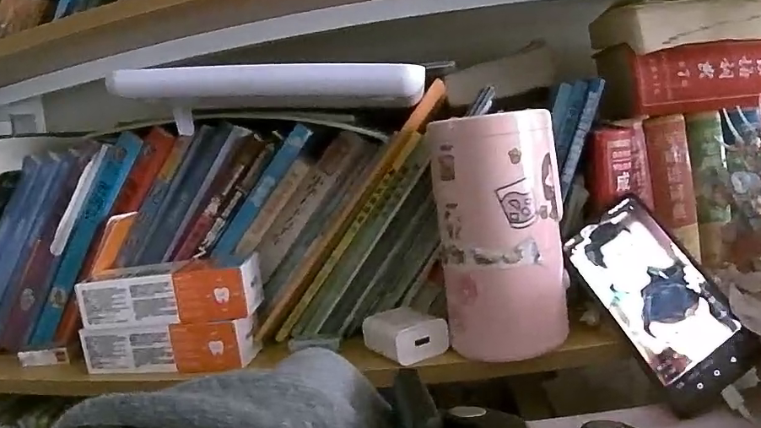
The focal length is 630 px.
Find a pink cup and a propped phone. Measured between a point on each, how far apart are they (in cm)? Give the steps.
Pink cup: pixel (494, 165), depth ≈ 38.8 cm
Propped phone: pixel (677, 321), depth ≈ 37.9 cm
Difference in the image plane ≈ 16.3 cm
Depth difference = 38.8 − 37.9 = 0.9 cm
Straight-line distance = √(difference in the image plane² + depth difference²) = √(16.3² + 0.9²) = 16.3 cm
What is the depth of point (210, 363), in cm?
46.7
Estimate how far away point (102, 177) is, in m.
0.520
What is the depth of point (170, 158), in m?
0.513
